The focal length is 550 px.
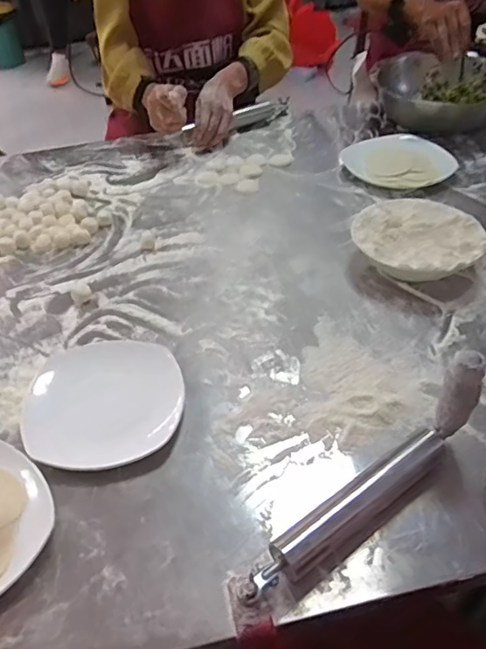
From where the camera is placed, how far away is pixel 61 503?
0.539 metres

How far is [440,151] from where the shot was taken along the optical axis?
3.395 ft

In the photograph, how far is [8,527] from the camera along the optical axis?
499mm

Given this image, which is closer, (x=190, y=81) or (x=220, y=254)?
(x=220, y=254)

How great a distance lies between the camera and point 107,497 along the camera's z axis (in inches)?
21.56

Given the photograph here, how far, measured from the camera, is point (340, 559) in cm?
50.1

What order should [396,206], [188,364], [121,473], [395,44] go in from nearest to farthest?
[121,473] → [188,364] → [396,206] → [395,44]

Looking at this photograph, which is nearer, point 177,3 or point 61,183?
point 61,183

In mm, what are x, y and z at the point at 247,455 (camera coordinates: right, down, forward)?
(4, 139, 581)

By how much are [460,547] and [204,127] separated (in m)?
0.871

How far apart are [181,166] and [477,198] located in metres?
0.536

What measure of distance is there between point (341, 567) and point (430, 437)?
157mm

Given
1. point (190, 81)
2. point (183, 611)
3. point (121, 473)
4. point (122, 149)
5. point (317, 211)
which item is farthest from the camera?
point (190, 81)

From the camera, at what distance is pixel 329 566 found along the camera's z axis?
0.494 metres

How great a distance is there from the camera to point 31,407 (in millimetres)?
597

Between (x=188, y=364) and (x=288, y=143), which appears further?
(x=288, y=143)

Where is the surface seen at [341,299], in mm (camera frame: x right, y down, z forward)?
(133, -33, 765)

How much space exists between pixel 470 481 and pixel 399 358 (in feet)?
0.572

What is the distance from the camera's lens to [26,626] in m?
0.455

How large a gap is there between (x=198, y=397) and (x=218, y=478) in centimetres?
11.0

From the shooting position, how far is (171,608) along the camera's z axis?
468 millimetres

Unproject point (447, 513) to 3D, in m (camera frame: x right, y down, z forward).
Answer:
(0.194, 0.181, 0.529)

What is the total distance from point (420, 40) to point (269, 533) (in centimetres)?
122.6
